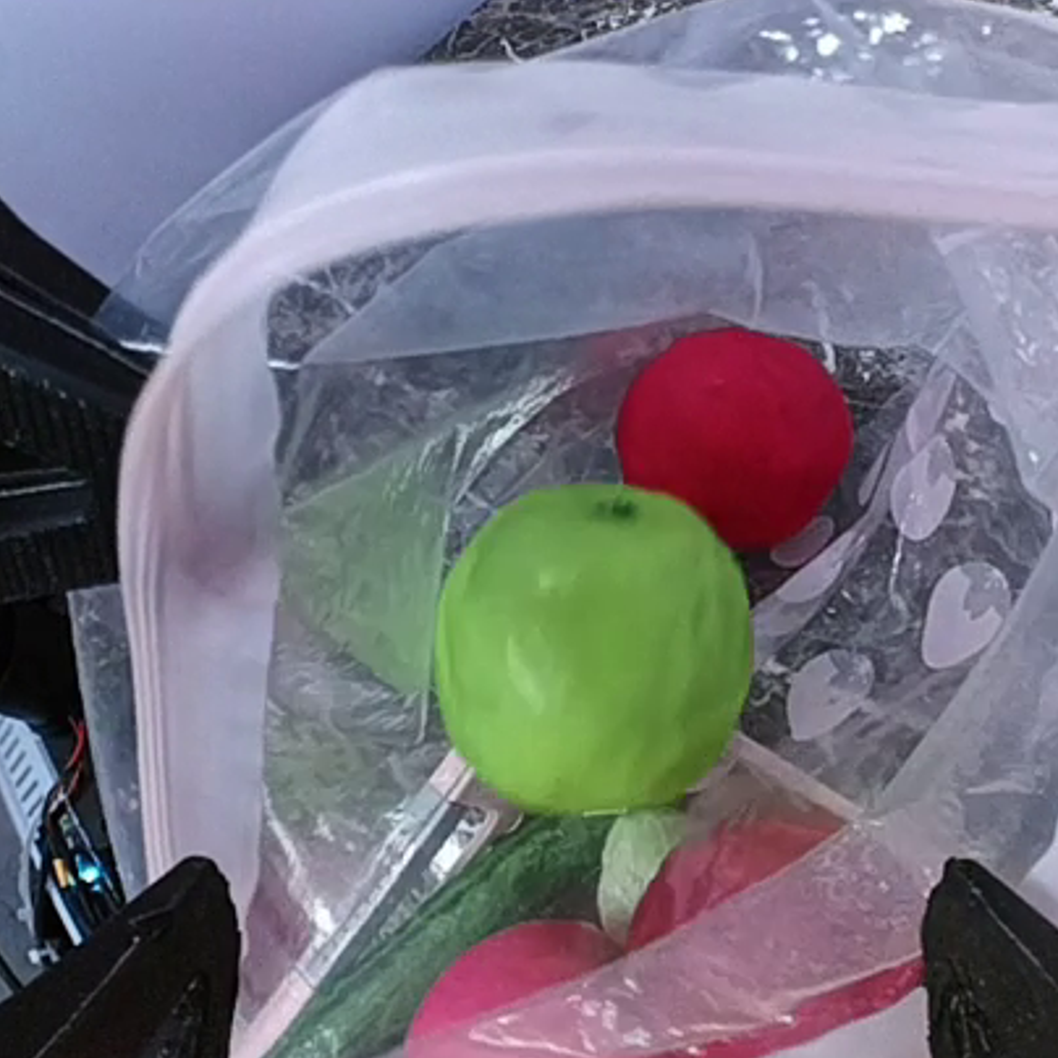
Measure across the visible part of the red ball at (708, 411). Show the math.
Physical size ≈ 7.8 cm
Endpoints: (639, 369), (834, 488)
Size in pixels = √((834 − 639)² + (488 − 369)²) = 228 px
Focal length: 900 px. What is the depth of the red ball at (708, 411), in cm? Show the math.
Depth = focal length × physical size ÷ size in pixels = 900 × 7.8 ÷ 228 = 30.8 cm
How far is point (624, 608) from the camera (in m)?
0.206
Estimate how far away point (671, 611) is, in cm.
20.8
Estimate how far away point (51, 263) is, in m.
0.075
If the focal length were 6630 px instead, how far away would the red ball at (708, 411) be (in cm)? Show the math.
Depth = focal length × physical size ÷ size in pixels = 6630 × 7.8 ÷ 228 = 226.8 cm
